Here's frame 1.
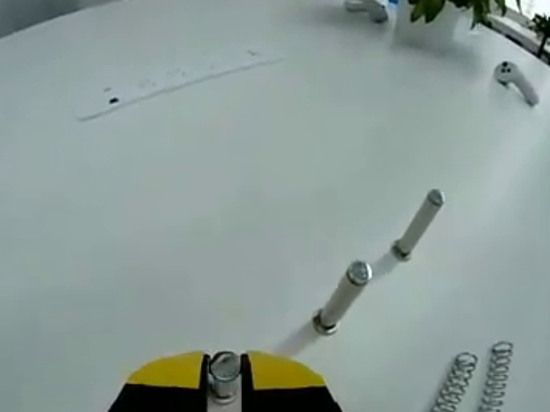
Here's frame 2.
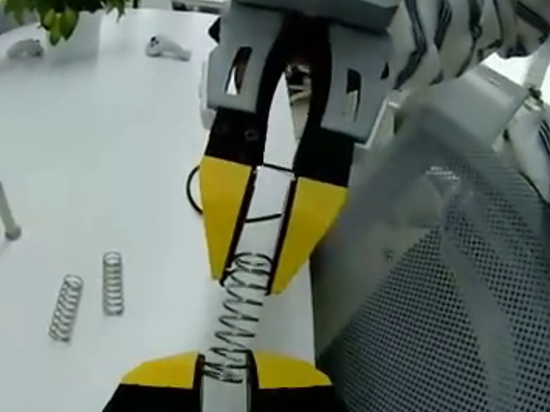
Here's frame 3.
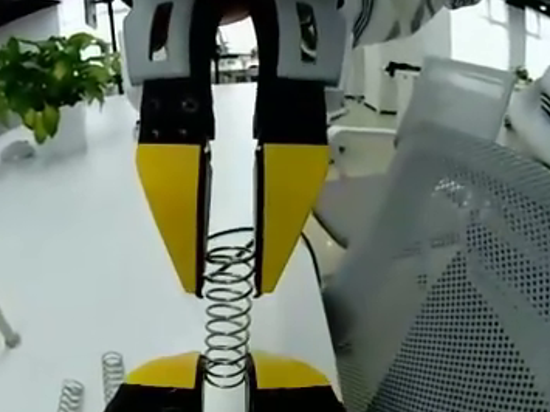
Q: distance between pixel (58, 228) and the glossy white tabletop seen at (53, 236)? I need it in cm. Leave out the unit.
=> 2.0
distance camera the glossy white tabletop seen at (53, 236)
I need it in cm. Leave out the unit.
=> 36.4
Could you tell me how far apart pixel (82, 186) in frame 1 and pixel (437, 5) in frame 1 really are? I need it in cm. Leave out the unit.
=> 69.1
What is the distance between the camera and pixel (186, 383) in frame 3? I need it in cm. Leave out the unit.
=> 8.0
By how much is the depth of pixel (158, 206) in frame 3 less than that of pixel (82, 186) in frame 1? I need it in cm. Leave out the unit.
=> 14.1
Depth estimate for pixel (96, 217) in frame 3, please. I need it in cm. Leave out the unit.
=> 41.0
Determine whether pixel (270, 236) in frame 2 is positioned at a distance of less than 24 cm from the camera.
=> no
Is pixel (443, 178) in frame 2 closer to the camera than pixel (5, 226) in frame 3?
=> yes
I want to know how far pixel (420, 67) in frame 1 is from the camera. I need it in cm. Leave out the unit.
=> 51.7
